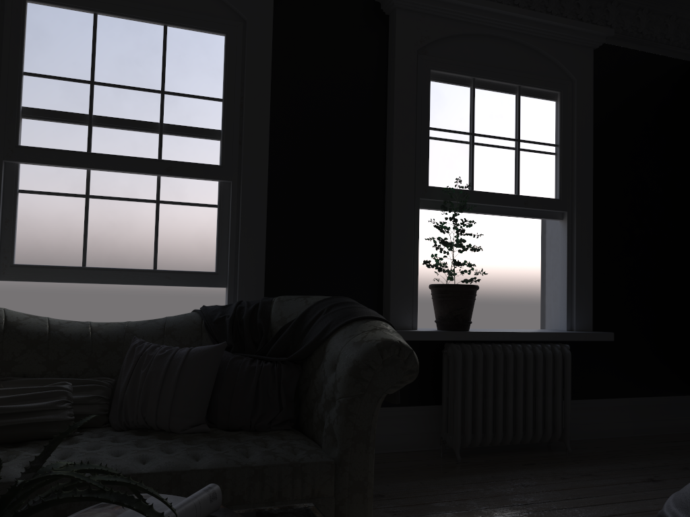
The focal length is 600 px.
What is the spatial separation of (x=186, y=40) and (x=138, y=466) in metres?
2.84

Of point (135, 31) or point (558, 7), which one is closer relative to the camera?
point (135, 31)

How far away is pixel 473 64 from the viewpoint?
4.71 metres

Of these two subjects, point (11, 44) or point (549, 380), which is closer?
point (11, 44)

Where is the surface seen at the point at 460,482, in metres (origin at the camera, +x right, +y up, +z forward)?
(0.72, -1.32, 3.72)

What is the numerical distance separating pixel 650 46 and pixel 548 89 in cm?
136

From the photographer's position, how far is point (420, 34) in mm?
4531

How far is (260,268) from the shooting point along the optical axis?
4042mm

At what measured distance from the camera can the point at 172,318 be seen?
11.3 feet

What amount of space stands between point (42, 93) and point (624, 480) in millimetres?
4413

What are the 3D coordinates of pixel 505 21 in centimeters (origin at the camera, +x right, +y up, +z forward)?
(127, 197, 473)

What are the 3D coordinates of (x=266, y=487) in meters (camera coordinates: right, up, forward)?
(-0.32, -0.89, 2.46)

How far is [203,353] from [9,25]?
239 centimetres

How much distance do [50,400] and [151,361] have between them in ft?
1.59

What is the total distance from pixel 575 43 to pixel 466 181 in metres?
1.59

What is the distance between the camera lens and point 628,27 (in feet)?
17.5

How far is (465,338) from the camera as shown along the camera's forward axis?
14.4 ft

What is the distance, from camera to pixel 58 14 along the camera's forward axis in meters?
3.74

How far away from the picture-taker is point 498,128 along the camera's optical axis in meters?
4.80

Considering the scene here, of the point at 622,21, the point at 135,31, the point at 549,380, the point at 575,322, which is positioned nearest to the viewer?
the point at 135,31

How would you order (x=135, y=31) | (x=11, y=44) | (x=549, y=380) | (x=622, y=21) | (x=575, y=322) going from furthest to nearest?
(x=622, y=21)
(x=575, y=322)
(x=549, y=380)
(x=135, y=31)
(x=11, y=44)

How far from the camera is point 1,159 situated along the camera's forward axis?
357 cm

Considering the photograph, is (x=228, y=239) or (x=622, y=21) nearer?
(x=228, y=239)
